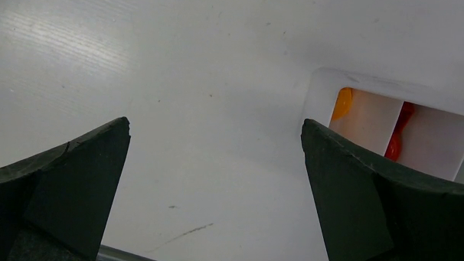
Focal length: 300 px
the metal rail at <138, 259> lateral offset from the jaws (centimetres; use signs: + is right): -11.1
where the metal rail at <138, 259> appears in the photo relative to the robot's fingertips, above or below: below
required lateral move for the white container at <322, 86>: right
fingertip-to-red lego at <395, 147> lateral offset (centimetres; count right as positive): 17.6
